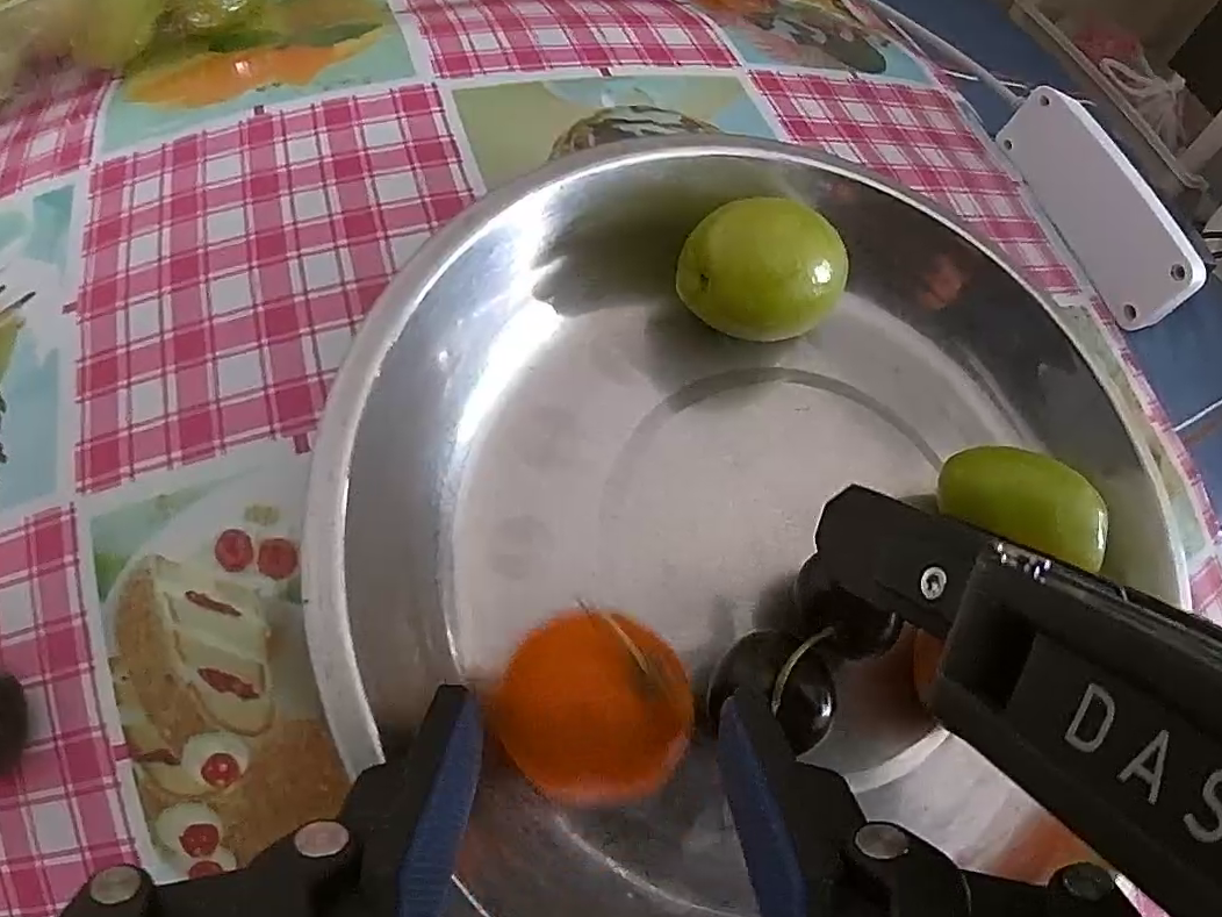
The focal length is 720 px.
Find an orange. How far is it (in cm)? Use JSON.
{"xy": [590, 707], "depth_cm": 11.8}
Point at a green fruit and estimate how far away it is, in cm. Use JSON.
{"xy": [764, 266], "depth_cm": 16.7}
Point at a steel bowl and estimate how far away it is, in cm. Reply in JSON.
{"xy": [538, 439], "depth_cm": 16.9}
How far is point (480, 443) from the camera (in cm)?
16.4
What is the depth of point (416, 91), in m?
0.20
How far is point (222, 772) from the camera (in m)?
0.13
